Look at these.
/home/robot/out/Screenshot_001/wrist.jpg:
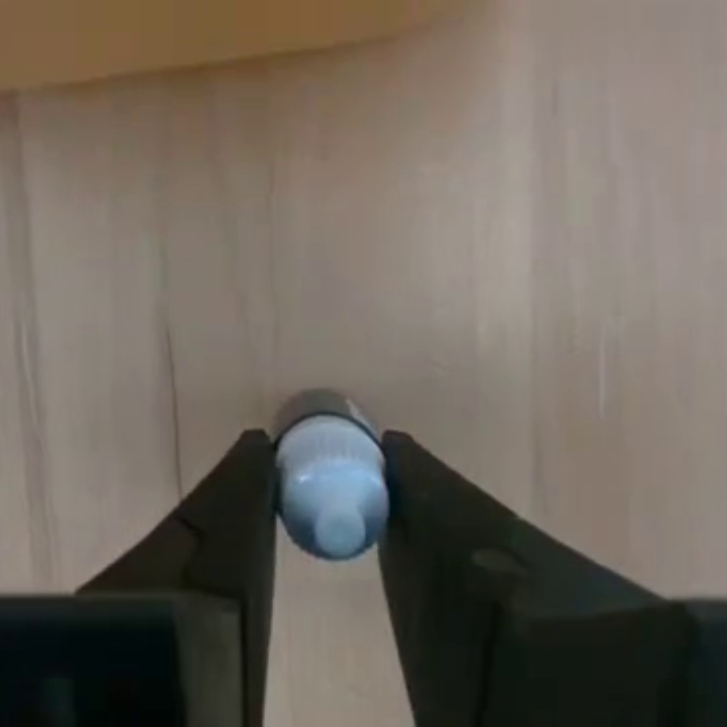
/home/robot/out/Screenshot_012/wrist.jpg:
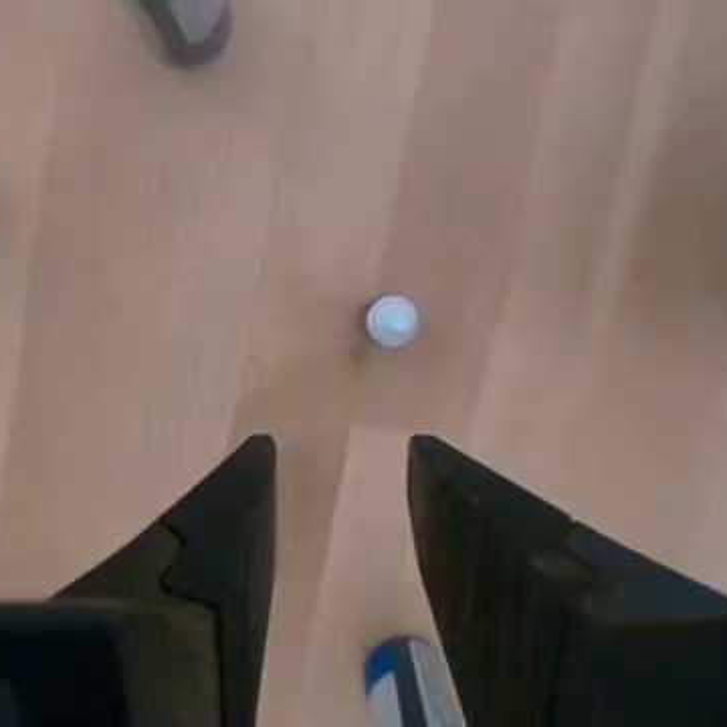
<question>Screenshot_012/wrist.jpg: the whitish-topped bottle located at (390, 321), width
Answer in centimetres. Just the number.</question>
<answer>2.0</answer>
